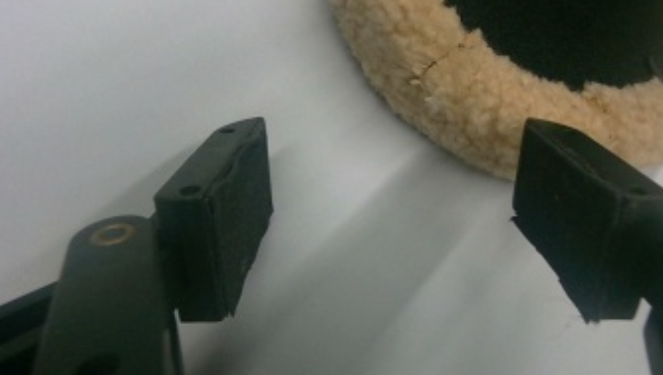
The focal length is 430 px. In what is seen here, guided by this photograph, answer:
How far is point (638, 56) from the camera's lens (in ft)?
0.371

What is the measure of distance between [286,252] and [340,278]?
1.5 centimetres

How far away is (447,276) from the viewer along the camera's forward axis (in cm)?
11.4

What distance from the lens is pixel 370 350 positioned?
0.105 meters

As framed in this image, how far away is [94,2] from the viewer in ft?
0.371

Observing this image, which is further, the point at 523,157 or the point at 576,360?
the point at 576,360

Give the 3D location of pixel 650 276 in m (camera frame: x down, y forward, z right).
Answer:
(0.014, 0.066, 0.051)

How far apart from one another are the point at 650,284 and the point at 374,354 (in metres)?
0.061

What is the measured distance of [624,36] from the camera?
0.375 feet

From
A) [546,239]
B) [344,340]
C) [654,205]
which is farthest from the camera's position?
[344,340]

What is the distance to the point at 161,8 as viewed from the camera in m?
0.117

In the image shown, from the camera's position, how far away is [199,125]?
0.111 m

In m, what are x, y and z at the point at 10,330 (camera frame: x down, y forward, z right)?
(0.020, 0.066, -0.046)

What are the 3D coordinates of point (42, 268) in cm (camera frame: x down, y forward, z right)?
(1.7, 9.6, -6.0)

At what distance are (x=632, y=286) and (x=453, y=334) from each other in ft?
0.165

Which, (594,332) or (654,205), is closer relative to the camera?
(654,205)

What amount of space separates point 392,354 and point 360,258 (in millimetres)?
24

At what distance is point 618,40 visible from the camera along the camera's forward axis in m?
0.113

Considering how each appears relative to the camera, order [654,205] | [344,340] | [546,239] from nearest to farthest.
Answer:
[654,205] → [546,239] → [344,340]

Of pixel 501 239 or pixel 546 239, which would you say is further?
pixel 501 239

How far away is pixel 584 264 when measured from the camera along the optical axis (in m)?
0.072

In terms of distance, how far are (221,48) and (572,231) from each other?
96mm

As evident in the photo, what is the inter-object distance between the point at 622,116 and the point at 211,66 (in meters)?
0.108
